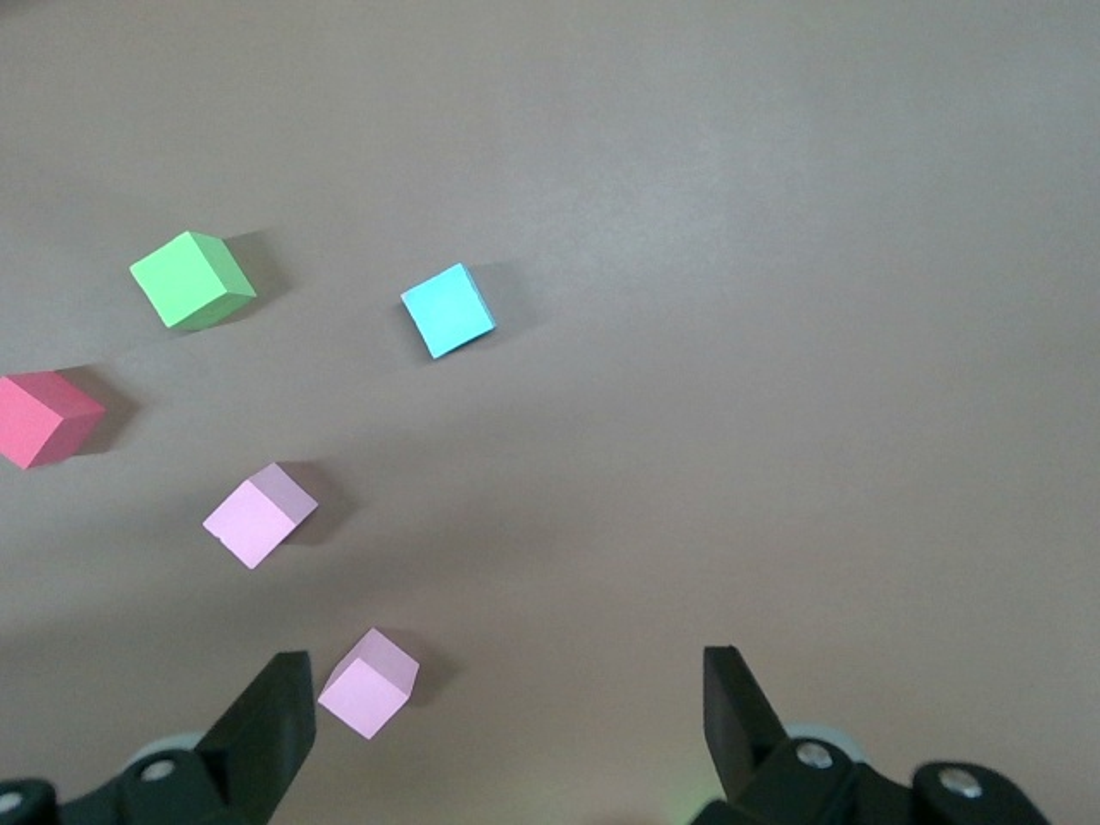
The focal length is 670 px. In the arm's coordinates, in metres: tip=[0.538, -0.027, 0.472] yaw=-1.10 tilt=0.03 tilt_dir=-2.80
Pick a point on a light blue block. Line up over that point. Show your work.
Light blue block: at (449, 310)
Going straight down, the gripper lands at: (539, 407)
Offset right in the picture: about -0.074 m
Offset up in the picture: about 0.092 m
Picture right, in the arm's axes = (cos(yaw), sin(yaw)) = (cos(-1.10), sin(-1.10)) = (0.454, -0.891)
Picture up, in the arm's axes = (-sin(yaw), cos(yaw)) = (0.891, 0.454)
Move = offset right * picture right + offset up * picture up = -0.074 * (0.454, -0.891) + 0.092 * (0.891, 0.454) = (0.048, 0.108) m
New position = tip + move = (0.538, -0.027) + (0.048, 0.108) = (0.586, 0.081) m
Distance to move = sqrt(0.048^2 + 0.108^2) = 0.118 m
Lined up before moving (within 0.02 m)? 0.118 >= 0.02, so no
